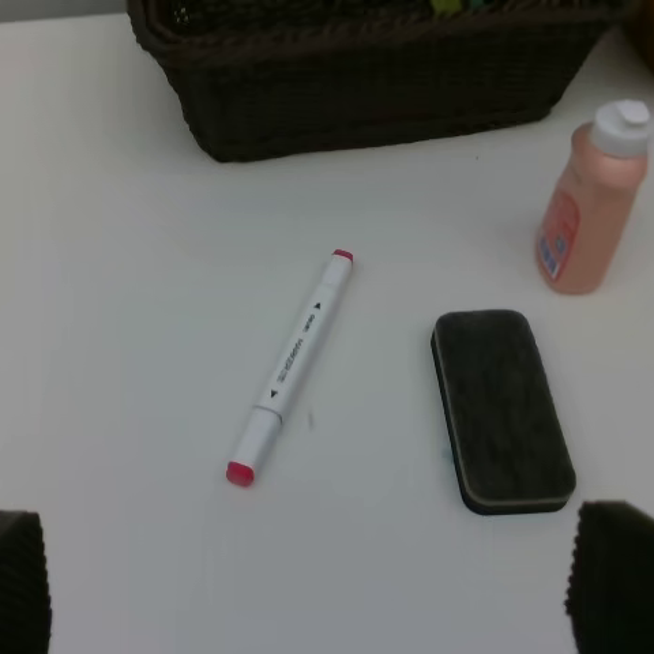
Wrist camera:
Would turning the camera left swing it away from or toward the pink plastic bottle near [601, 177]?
away from
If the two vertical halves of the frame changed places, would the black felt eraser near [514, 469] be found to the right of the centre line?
no
